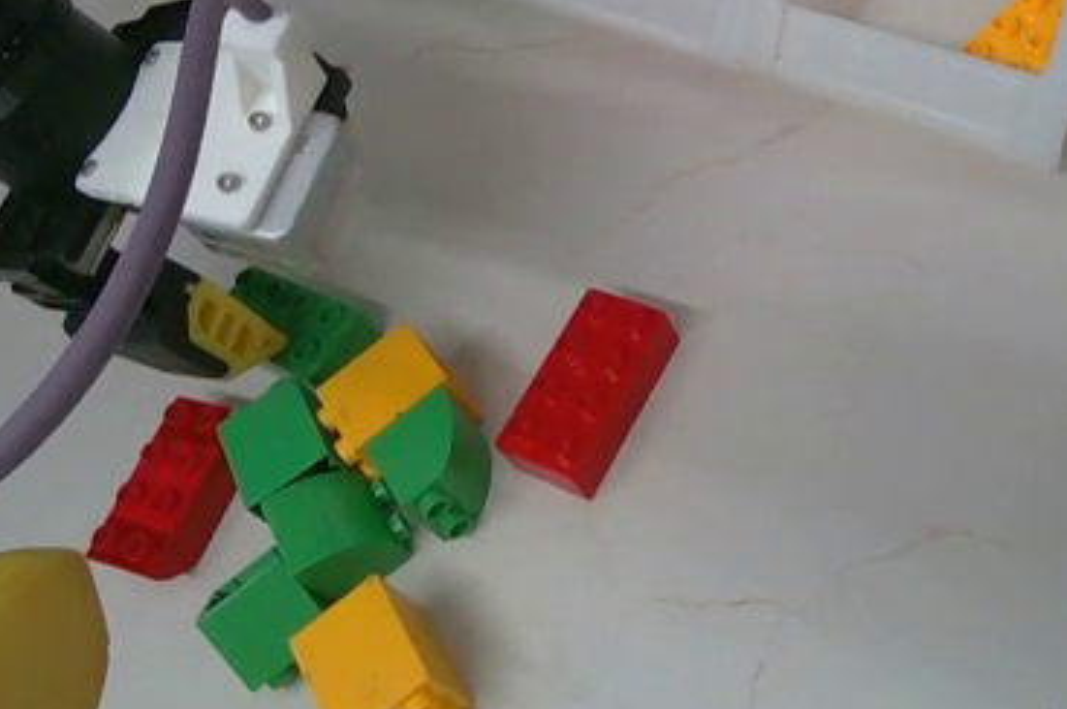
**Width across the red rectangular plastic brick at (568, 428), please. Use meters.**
0.035 m

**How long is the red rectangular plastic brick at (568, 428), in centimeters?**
6.4 cm

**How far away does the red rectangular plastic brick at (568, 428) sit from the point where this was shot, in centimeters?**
36.1 cm

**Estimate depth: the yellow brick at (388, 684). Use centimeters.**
31.5 cm

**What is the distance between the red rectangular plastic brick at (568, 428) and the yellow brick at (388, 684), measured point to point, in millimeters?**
91 mm

